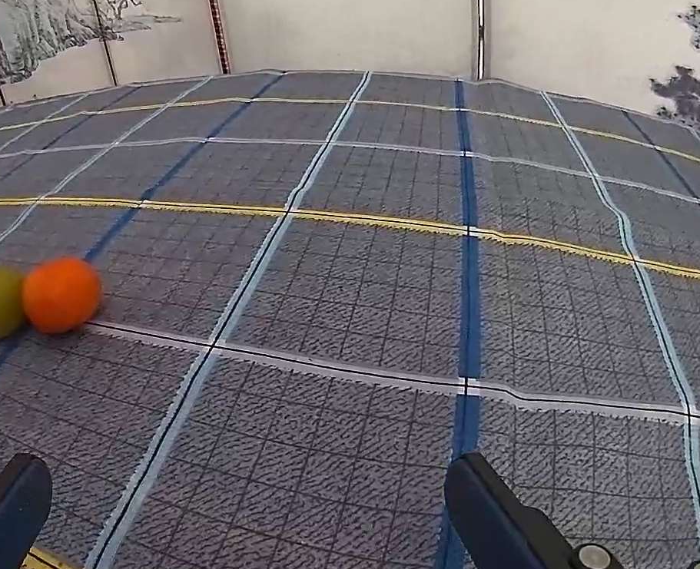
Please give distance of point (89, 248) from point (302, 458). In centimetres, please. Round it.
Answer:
19 centimetres.
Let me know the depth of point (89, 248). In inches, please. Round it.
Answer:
10 inches.
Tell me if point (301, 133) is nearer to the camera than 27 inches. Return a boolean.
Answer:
True
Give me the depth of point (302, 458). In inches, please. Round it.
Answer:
6 inches.
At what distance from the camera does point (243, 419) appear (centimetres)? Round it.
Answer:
16 centimetres.
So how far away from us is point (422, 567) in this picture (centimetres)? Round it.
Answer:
12 centimetres.
